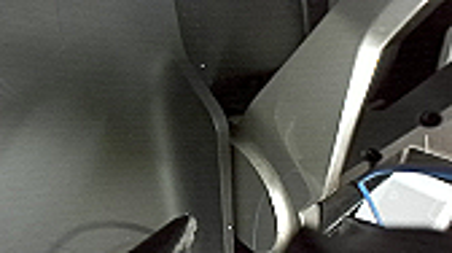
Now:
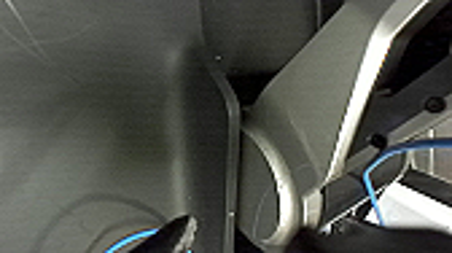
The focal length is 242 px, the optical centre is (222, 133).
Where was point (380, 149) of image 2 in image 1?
[375, 162]
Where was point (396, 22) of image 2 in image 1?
[386, 31]
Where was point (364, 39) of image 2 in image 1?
[353, 48]
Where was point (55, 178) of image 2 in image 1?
[41, 213]
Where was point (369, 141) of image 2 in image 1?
[364, 157]
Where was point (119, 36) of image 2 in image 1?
[93, 57]
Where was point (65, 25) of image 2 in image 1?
[32, 53]
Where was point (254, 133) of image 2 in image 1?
[244, 147]
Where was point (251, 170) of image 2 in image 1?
[245, 184]
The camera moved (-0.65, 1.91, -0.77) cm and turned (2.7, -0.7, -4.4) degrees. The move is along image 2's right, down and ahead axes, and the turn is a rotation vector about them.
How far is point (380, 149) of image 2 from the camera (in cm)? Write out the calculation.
In image 1: (375, 162)
Lens distortion: small
Corrected for the turn = (375, 162) rotated by (-2.7, 0.7, 4.4) degrees = (377, 186)
Parallax in y = 186 - 149 = 37 px
Pixels from centre = 186 - 133 = 53 px
Depth = (focal length · move down - pixels from centre · move ahead) / parallax = (242 · 1.91 - 53 · (-0.77)) / 37 = (462.22 - (-40.81)) / 37 = 503.03 / 37 = 13.6 cm
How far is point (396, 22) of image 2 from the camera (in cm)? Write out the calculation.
In image 1: (386, 31)
Lens distortion: small
Corrected for the turn = (386, 31) rotated by (-2.7, 0.7, 4.4) degrees = (394, 56)
Parallax in y = 56 - 22 = 34 px
Pixels from centre = 56 - 133 = -77 px
Depth = (focal length · move down - pixels from centre · move ahead) / parallax = (242 · 1.91 - (-77) · (-0.77)) / 34 = (462.22 - 59.29) / 34 = 402.93 / 34 = 11.9 cm
